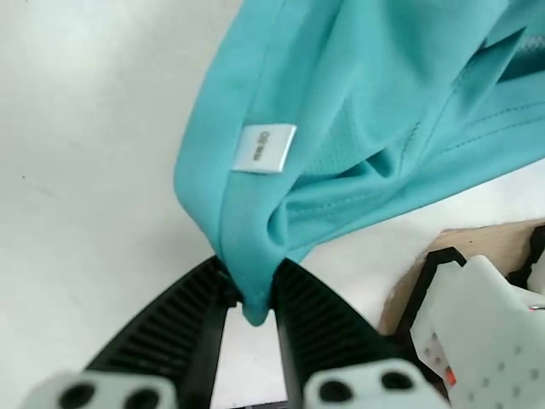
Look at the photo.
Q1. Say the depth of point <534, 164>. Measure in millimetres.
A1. Somewhere near 183 mm.

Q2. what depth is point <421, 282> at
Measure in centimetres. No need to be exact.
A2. Maybe 21 cm.

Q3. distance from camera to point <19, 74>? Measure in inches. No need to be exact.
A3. 8 in.

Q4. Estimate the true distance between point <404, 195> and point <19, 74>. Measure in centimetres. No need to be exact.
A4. Best guess: 20 cm.

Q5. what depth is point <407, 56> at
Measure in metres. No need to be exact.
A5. Its depth is about 0.14 m.

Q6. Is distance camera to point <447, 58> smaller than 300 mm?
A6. yes

